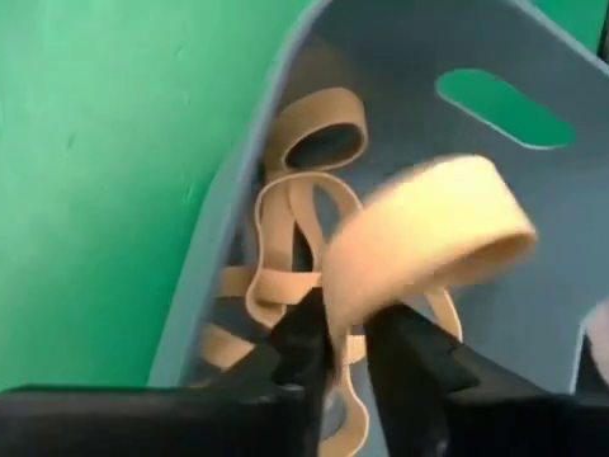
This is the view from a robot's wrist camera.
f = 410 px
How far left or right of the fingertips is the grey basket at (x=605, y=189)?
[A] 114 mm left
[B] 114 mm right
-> B
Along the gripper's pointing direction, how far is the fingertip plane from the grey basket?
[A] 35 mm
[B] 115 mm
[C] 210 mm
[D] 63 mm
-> D
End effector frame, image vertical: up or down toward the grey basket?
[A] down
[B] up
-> B
